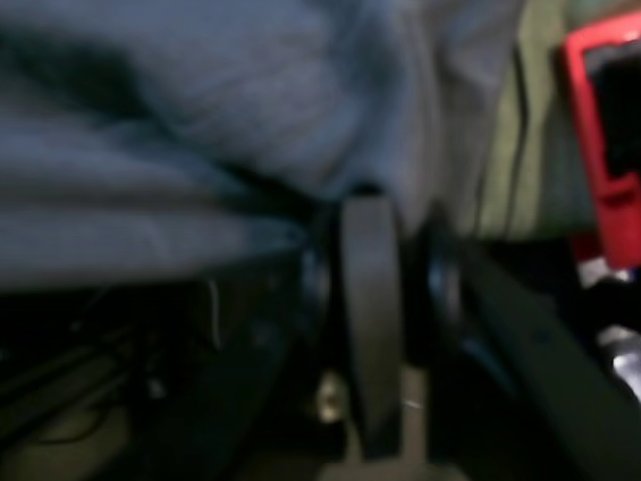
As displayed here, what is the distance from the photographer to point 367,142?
11.7cm

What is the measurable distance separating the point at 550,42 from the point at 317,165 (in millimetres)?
65

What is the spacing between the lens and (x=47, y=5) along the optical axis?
125 mm

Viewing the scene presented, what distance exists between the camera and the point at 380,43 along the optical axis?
0.118 meters

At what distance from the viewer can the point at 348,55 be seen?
0.398 feet

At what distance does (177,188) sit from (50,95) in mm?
30

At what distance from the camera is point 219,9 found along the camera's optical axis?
124 millimetres

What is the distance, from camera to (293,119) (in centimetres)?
12.0

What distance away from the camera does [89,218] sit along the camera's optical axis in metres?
0.132

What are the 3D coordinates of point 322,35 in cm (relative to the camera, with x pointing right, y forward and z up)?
(0.1, 12.2, 3.8)

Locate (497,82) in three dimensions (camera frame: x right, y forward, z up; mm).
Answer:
(37, 127, 32)

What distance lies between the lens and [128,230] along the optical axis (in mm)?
132

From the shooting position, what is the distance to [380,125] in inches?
4.58

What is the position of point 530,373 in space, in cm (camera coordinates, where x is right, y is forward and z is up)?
(2.5, 7.1, -1.6)

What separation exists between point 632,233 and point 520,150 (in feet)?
0.105

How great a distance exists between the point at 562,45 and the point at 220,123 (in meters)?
0.078

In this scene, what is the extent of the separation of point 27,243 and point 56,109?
0.027 metres
